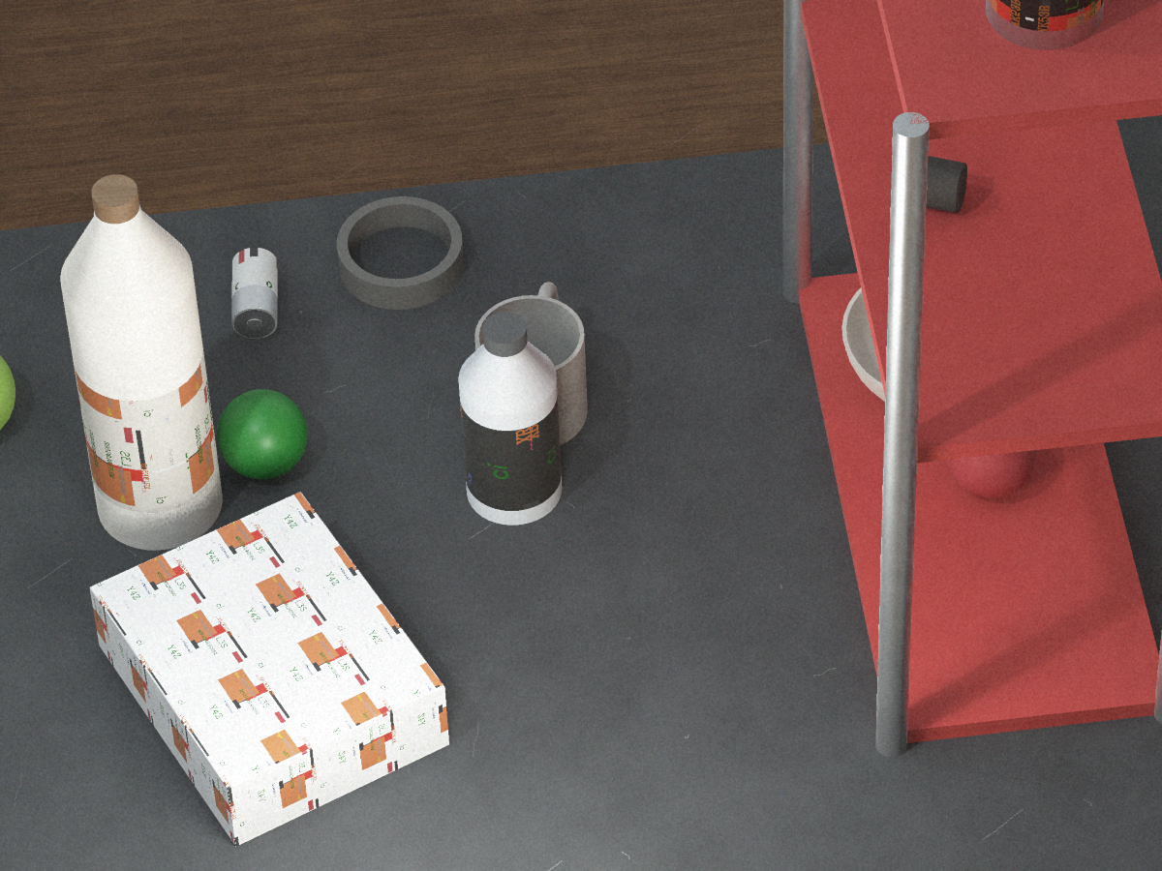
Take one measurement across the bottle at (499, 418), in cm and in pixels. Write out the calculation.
Real size: about 6.6 cm
Edge pixels: (461, 421), (557, 415)
Size in the image = sqrt((557 - 461)^2 + (421 - 415)^2) = 96 px
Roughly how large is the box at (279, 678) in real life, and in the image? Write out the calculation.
Real size: about 21.0 cm
Edge pixels: (188, 543), (355, 789)
Size in the image = sqrt((355 - 188)^2 + (789 - 543)^2) = 297 px
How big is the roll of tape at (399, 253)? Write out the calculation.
Real size: about 9.1 cm
Edge pixels: (337, 253), (462, 253)
Size in the image = 462 - 337 = 125 px
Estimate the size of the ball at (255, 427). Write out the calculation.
Real size: about 6.3 cm
Edge pixels: (230, 402), (294, 466)
Size in the image = sqrt((294 - 230)^2 + (466 - 402)^2) = 91 px
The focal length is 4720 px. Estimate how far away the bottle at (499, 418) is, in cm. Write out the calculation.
Distance = focal length * real size / size in the image = 4720 * 6.6 / 96 = 324.5 cm
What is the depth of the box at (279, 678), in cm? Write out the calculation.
Distance = focal length * real size / size in the image = 4720 * 21.0 / 297 = 333.7 cm
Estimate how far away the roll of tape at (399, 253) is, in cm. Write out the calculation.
Distance = focal length * real size / size in the image = 4720 * 9.1 / 125 = 343.6 cm
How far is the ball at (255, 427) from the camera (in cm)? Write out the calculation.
Distance = focal length * real size / size in the image = 4720 * 6.3 / 91 = 326.8 cm
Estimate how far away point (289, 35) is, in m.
5.01
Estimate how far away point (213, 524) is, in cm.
330.2
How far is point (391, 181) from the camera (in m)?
4.86
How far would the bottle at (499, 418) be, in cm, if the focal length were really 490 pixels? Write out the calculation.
Distance = focal length * real size / size in the image = 490 * 6.6 / 96 = 33.7 cm
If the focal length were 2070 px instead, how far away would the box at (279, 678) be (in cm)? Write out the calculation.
Distance = focal length * real size / size in the image = 2070 * 21.0 / 297 = 146.4 cm
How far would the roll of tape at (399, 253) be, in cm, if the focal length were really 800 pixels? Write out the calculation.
Distance = focal length * real size / size in the image = 800 * 9.1 / 125 = 58.2 cm
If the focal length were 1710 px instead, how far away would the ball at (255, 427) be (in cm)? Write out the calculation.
Distance = focal length * real size / size in the image = 1710 * 6.3 / 91 = 118.4 cm
